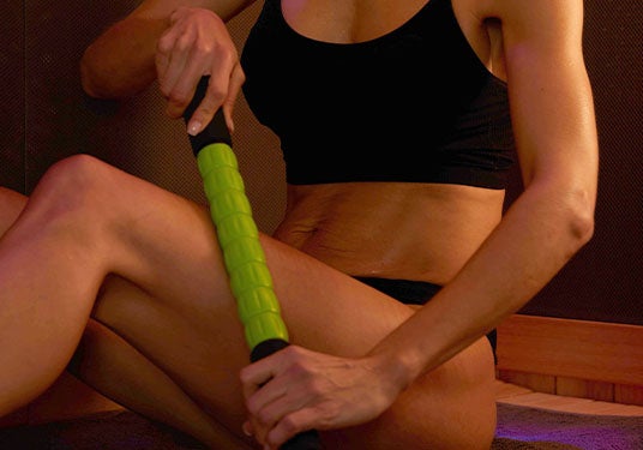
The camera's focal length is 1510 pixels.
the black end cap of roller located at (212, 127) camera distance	1.7 m
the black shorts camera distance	1.9 m
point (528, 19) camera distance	1.8 m
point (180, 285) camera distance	1.7 m
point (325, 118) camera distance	2.0 m
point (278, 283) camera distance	1.7 m
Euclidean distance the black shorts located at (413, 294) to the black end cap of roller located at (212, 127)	0.4 m
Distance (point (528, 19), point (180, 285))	0.5 m
